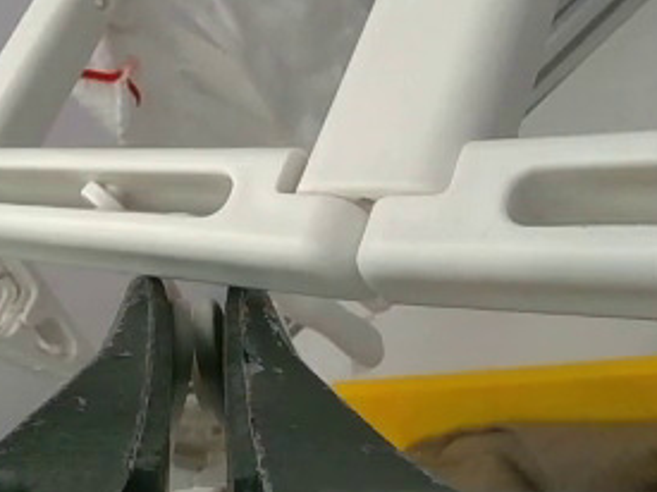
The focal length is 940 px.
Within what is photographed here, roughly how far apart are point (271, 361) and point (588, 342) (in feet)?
1.688

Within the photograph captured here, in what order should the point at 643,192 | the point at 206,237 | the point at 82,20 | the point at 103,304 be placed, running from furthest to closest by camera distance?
the point at 103,304, the point at 82,20, the point at 206,237, the point at 643,192

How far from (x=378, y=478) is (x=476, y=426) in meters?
0.496

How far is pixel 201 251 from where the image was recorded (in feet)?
0.424

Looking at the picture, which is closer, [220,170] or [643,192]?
[643,192]

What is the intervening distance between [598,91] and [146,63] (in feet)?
1.918

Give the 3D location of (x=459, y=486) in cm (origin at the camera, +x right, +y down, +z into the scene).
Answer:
(7.0, 12.9, 52.9)

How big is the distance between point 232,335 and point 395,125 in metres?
0.037

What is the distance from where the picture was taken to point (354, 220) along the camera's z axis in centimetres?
12.3

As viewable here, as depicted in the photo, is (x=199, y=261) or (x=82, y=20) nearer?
(x=199, y=261)

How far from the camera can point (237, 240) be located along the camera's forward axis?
126 mm

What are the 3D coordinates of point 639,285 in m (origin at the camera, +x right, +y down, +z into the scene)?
(0.031, 0.004, 0.098)

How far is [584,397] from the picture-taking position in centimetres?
51.1

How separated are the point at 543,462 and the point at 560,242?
42.2 cm

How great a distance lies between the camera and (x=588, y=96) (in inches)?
29.66

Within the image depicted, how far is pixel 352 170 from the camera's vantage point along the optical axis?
0.418 feet

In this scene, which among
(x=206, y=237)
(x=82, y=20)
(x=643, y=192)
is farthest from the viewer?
(x=82, y=20)

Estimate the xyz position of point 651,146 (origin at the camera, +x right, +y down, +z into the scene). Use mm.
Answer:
(35, -11, 105)

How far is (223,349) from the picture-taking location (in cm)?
11.4

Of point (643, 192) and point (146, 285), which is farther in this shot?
point (146, 285)

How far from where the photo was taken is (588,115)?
73.8cm

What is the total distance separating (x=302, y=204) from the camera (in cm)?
12.6
